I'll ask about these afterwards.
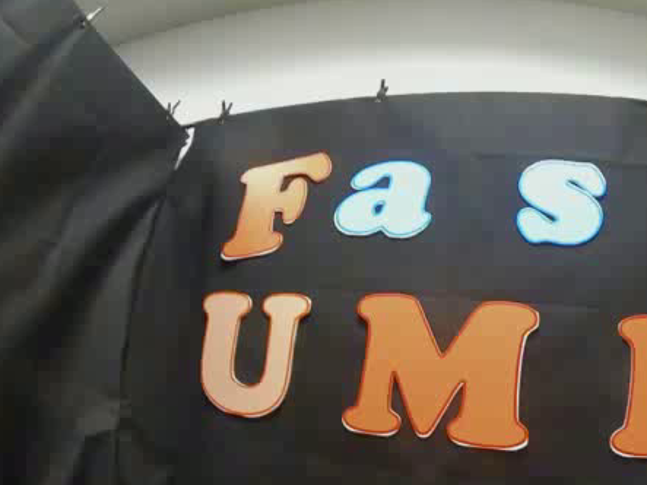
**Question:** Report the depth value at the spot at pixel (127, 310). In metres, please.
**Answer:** 1.31

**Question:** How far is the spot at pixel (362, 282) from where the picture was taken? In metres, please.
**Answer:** 1.04

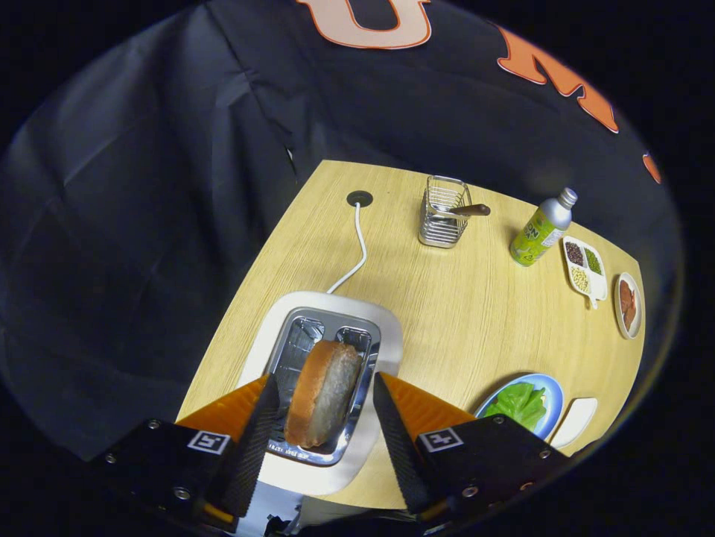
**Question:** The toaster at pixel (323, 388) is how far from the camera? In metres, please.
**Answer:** 0.13

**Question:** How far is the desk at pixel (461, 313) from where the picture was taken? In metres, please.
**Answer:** 0.36

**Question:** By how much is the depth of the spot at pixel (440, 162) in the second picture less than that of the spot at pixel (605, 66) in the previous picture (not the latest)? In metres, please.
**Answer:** 0.70

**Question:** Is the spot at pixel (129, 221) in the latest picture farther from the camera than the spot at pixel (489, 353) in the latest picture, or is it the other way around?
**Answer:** spot at pixel (129, 221) in the latest picture

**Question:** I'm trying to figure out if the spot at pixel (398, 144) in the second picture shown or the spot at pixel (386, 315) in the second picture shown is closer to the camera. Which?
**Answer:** spot at pixel (386, 315) in the second picture shown

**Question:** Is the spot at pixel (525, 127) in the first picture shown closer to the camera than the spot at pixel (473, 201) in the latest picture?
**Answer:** No.

